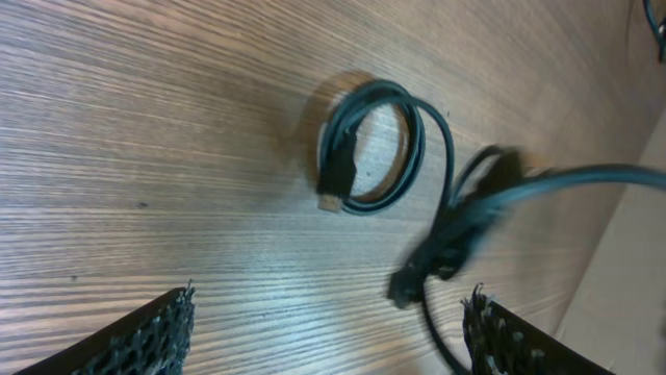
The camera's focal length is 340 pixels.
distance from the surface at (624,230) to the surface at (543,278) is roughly 29.8 centimetres
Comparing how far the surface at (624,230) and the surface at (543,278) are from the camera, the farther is the surface at (624,230).
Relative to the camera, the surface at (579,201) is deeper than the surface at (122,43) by 43.3 centimetres.
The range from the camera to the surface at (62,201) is 15.3 centimetres.
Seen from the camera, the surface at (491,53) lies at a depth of 30.3 centimetres.
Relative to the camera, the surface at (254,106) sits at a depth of 19.2 centimetres.
